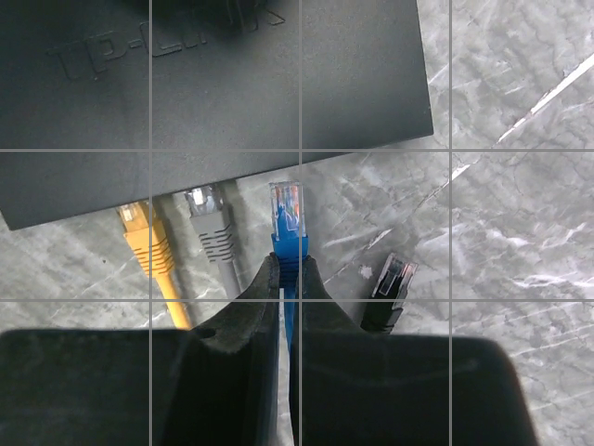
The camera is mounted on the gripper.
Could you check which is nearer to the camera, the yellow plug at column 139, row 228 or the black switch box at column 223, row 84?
The nearer one is the black switch box.
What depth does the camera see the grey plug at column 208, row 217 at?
14.0 centimetres from the camera.
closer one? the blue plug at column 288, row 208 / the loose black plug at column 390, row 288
Should be the blue plug.
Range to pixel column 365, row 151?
Somewhere near 14.7 centimetres.
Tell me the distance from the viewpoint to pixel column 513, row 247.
15.6 centimetres or so.
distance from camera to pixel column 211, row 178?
It's about 12.7 centimetres away.
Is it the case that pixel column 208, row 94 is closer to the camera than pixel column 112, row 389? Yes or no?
no
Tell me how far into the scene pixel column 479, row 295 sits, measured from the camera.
It's roughly 16.3 centimetres from the lens.
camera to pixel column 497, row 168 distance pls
Around 14.7 centimetres.
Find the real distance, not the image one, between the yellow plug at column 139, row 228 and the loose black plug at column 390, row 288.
It's about 10.5 centimetres.
